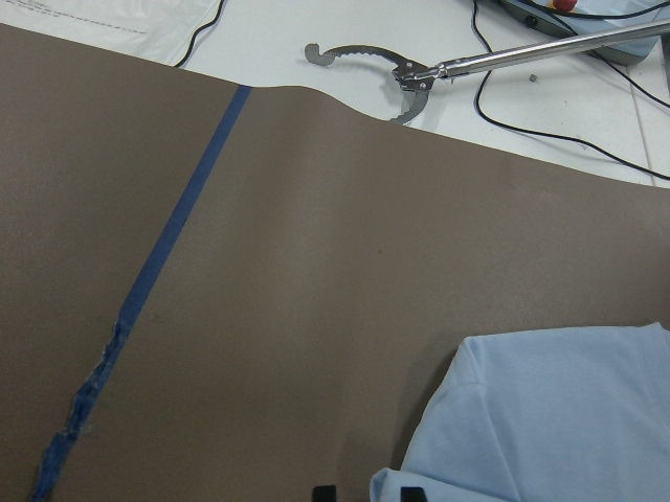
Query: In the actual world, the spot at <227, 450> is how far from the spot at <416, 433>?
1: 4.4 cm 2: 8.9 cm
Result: 2
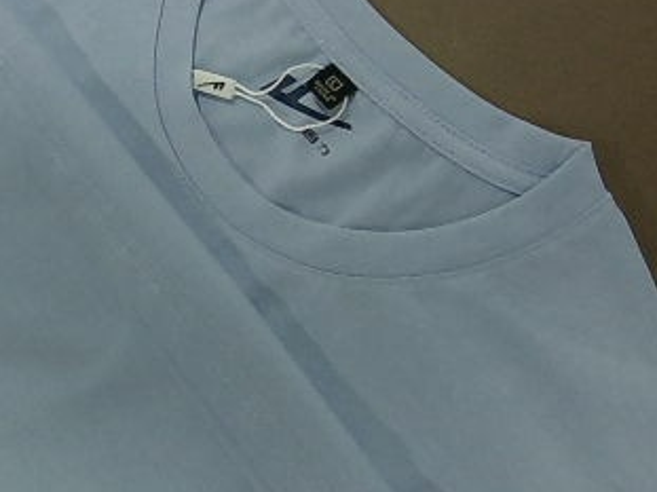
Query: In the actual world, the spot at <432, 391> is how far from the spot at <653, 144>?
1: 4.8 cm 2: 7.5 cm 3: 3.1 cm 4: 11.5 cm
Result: 4
